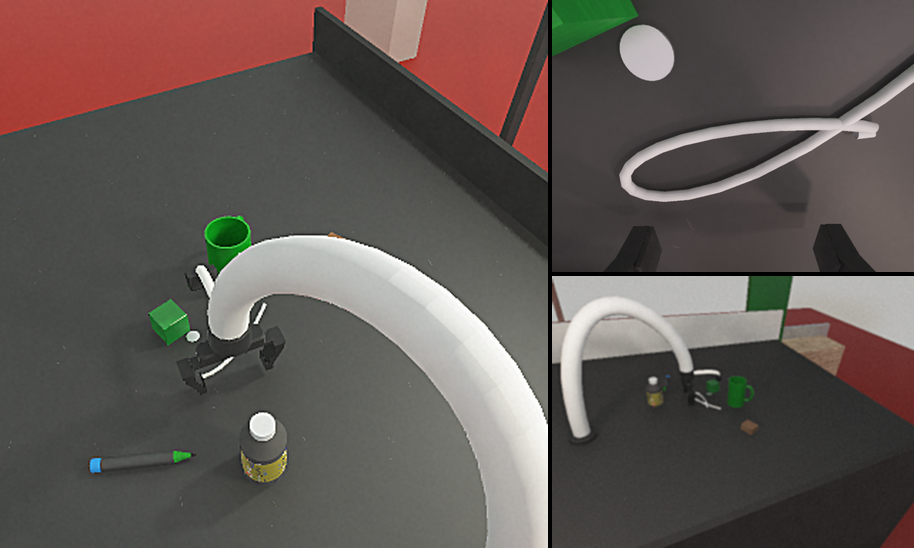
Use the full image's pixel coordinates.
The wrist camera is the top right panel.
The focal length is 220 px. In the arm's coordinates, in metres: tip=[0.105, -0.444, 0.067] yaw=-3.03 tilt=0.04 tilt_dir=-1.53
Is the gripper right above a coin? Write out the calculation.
Coin: pixel (647, 52)
Going straight down, the gripper lands at: (736, 216)
Gap right in the picture ~ -0.034 m
Gap up in the picture ~ 0.099 m
Picture right, in the arm's axes = (cos(yaw), sin(yaw)) = (cos(-3.03), sin(-3.03)) = (-0.994, -0.111)
Picture up, in the arm's axes = (-sin(yaw), cos(yaw)) = (0.111, -0.994)
Move = gap right * picture right + gap up * picture up = -0.034 * (-0.994, -0.111) + 0.099 * (0.111, -0.994) = (0.045, -0.095) m
New position = tip + move = (0.105, -0.444) + (0.045, -0.095) = (0.150, -0.539) m
Length of the move = sqrt(0.045**2 + (-0.095)**2) = 0.105 m
Lined up (within 0.02 m)? 0.105 >= 0.02, so no
